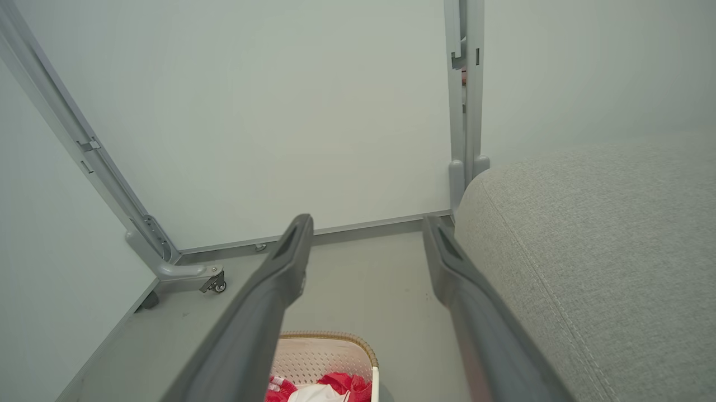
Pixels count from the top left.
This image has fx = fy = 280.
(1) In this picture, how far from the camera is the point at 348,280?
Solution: 77.5 cm
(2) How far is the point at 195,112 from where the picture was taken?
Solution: 70.1 cm
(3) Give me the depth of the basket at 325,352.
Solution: 49.0 cm
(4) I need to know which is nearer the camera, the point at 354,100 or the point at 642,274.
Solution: the point at 642,274
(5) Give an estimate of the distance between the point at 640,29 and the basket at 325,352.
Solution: 94.9 cm
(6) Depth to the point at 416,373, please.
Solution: 53.1 cm
